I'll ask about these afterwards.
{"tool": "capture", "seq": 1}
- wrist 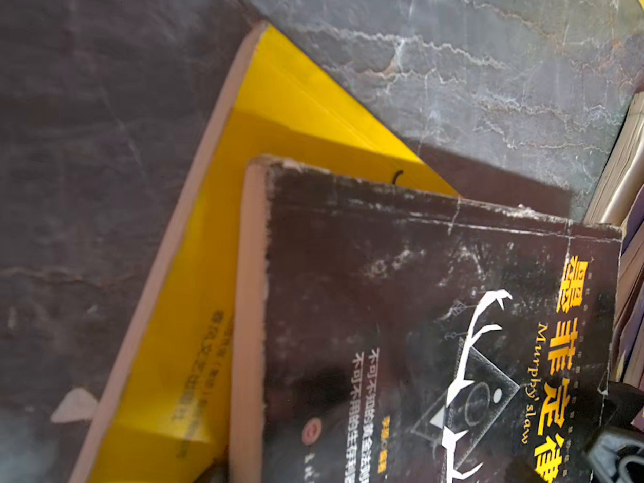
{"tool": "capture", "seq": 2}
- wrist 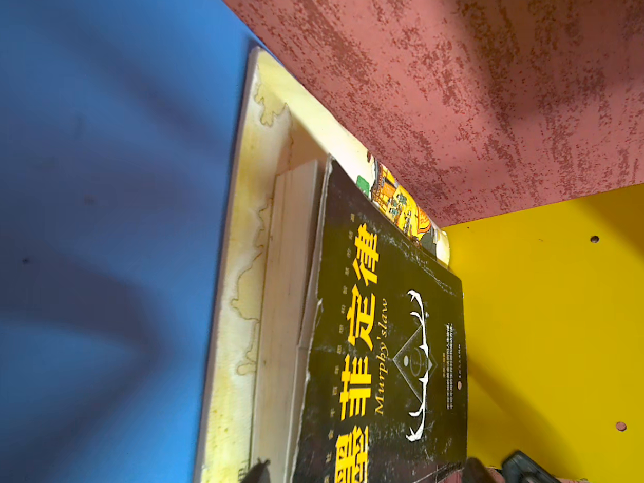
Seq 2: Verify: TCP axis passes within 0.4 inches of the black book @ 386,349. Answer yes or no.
No
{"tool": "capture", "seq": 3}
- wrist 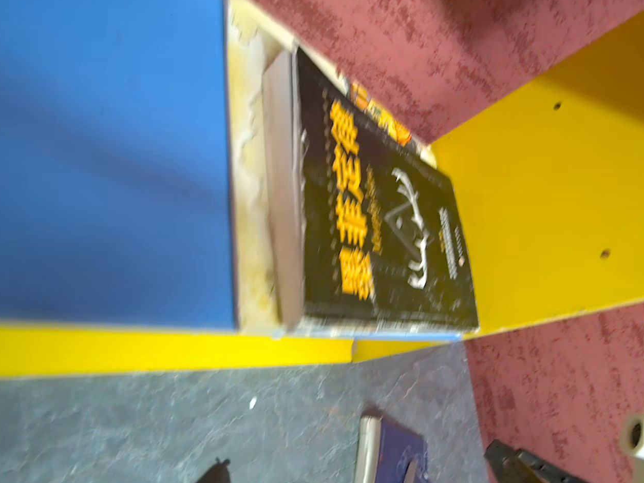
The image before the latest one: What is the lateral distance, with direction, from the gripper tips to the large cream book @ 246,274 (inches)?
left 1.8
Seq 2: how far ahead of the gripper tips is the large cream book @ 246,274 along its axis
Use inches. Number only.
2.5
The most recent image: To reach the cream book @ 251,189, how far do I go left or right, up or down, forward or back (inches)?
left 2.3, then up 1.8, then forward 4.8
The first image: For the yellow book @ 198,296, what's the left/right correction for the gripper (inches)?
left 1.5
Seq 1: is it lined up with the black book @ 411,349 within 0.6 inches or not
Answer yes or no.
No
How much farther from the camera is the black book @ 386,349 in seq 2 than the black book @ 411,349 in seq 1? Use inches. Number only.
2.8
